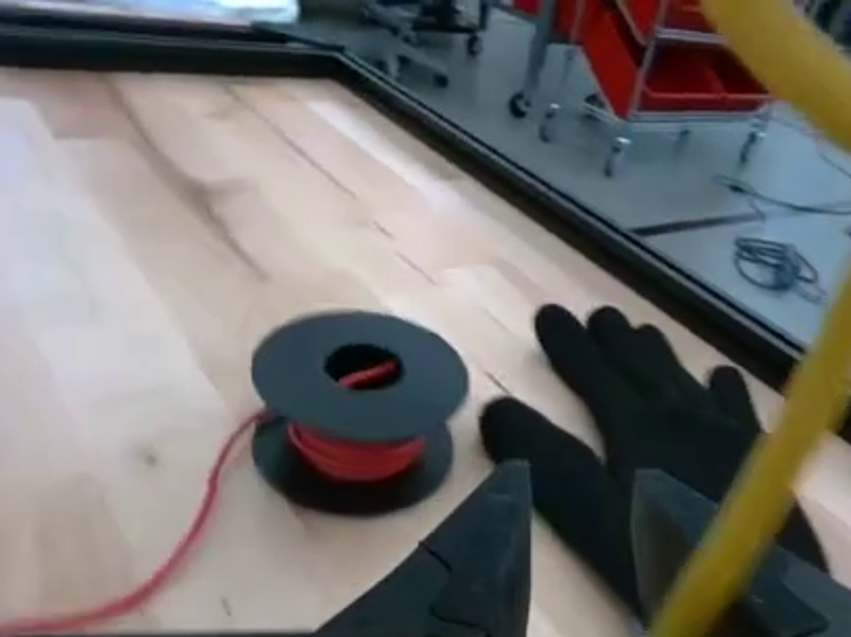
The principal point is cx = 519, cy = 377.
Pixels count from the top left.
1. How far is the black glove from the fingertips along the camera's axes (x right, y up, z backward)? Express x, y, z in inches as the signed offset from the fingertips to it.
(1.9, 0.0, -5.8)
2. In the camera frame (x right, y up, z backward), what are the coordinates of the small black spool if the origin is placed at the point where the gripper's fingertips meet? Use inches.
(-2.8, 1.2, -4.4)
